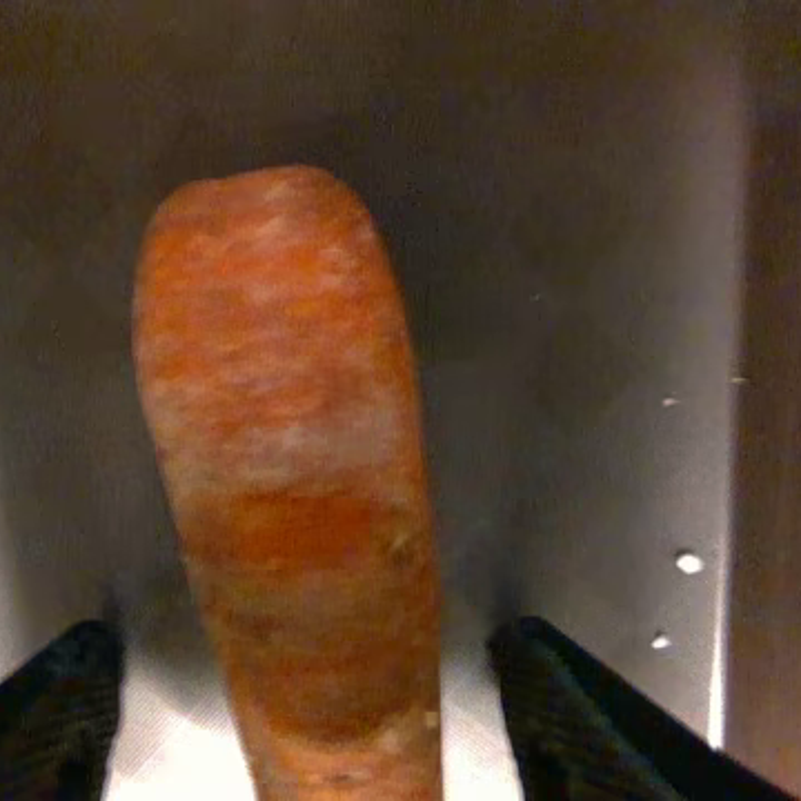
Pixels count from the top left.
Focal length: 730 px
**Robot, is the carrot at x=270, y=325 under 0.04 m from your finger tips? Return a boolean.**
false

